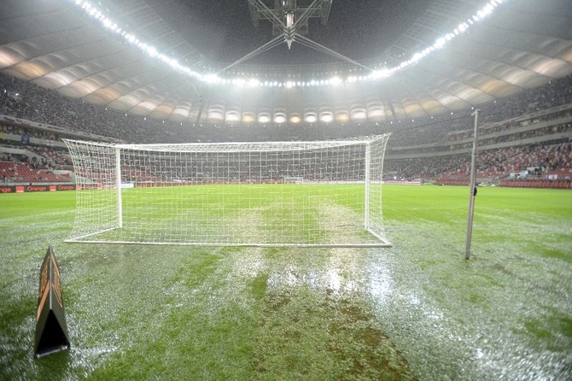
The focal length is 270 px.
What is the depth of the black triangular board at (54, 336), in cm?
197.4
